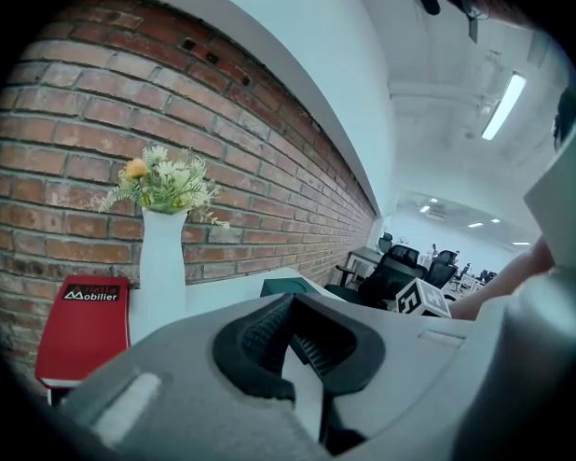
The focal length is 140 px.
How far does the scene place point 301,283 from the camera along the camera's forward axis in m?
0.46

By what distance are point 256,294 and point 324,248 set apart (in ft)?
2.32

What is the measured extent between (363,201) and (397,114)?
1.65 metres

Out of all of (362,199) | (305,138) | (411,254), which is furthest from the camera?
(362,199)

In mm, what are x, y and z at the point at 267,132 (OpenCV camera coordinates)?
(-67, -324, 403)

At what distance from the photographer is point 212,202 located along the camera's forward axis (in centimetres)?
35.6

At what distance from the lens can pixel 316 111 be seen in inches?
16.81

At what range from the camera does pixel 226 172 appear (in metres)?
0.36

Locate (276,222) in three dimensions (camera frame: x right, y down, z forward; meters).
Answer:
(-0.047, -0.032, 0.568)

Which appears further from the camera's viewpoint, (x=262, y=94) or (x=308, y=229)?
(x=308, y=229)

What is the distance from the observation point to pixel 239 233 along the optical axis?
0.45m

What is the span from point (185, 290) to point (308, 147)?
70.3cm

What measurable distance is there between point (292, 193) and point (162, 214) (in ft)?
1.58

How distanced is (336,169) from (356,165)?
0.454 feet

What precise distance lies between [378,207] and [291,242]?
170.5cm

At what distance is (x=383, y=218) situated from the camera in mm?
2599

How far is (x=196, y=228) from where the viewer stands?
34.4cm

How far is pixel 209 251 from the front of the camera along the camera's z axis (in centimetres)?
39.0

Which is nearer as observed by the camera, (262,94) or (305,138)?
(262,94)

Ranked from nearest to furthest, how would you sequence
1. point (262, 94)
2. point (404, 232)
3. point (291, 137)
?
point (262, 94)
point (291, 137)
point (404, 232)

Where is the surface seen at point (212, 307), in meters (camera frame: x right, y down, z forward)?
(-0.199, 0.203, 0.321)

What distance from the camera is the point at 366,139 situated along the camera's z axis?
701 millimetres

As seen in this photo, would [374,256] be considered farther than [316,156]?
Yes
